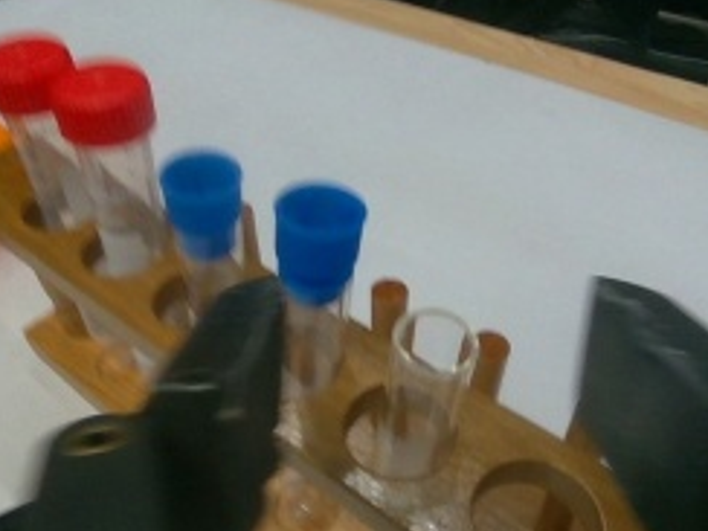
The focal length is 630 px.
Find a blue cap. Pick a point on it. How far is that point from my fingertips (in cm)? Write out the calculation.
Where the fingertips would meet: pixel (420, 329), depth ~ 11.2 cm
Blue cap: pixel (323, 210), depth ~ 11.6 cm
Forward = object depth - fingertip depth = 11.6 - 11.2 = 0.4 cm
Right of the fingertips ~ -1.7 cm
Down from the fingertips ~ -2.2 cm
Total distance = sqrt(forward**2 + right**2 + down**2) = sqrt(0.4**2 + (-1.7)**2 + (-2.2)**2) = 2.8 cm
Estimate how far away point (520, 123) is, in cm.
37.3
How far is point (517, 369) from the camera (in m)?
0.24
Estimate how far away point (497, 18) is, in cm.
172.6
